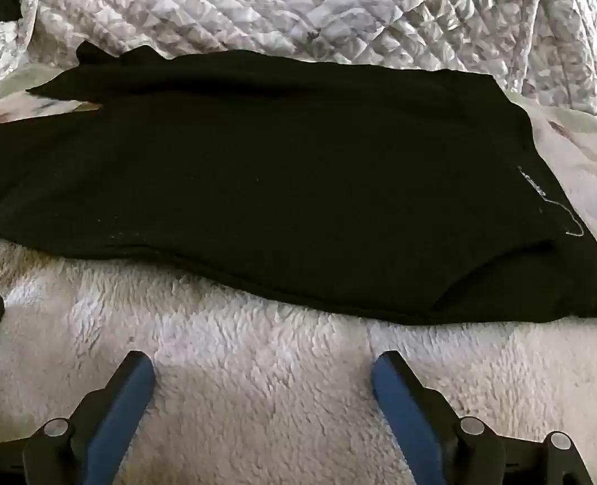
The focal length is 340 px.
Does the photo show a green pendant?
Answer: no
What is the direct line distance between the fluffy white blanket at (263, 396) and point (248, 204)? Measure in millimeters.
Answer: 87 millimetres
how far point (535, 219) from point (85, 61)
Measure in millimeters.
Answer: 574 millimetres
